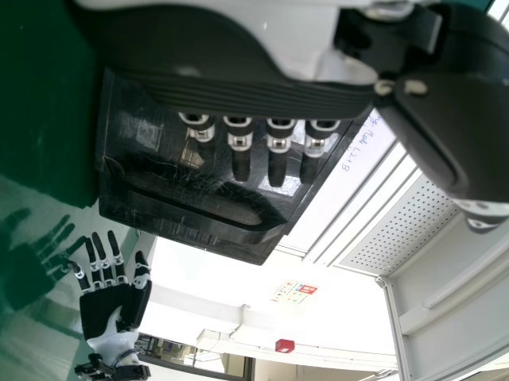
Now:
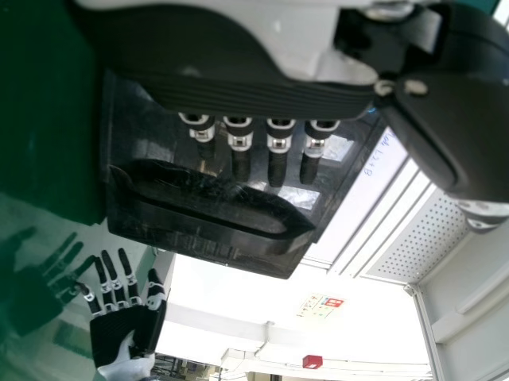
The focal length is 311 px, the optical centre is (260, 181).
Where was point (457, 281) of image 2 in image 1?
[426, 277]
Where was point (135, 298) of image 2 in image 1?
[122, 277]
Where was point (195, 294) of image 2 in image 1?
[174, 275]
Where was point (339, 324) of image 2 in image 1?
[311, 310]
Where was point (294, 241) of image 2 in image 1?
[267, 233]
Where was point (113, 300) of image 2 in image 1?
[101, 278]
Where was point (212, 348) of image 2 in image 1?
[189, 328]
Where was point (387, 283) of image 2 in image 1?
[359, 274]
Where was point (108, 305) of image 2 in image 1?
[97, 283]
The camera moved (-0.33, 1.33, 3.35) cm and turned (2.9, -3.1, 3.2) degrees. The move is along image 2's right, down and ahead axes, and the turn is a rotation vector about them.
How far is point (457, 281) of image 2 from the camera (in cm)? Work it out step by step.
In image 1: (426, 277)
Lens distortion: too large to triangulate
Depth ≈ 75.9 cm
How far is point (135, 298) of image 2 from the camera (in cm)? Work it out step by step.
In image 1: (122, 277)
Lens distortion: too large to triangulate
Depth ≈ 36.8 cm
